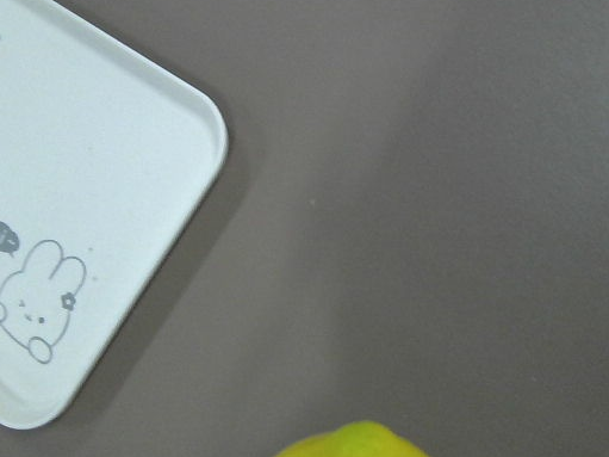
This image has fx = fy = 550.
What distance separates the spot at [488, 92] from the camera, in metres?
roughly 0.327 metres

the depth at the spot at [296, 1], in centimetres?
roughly 37.3 centimetres

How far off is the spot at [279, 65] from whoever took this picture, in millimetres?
roughly 363 millimetres

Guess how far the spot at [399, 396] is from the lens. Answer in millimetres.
roughly 294 millimetres

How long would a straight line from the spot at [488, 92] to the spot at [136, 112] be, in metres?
roughly 0.229 metres

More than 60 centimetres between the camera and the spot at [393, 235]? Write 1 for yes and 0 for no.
0

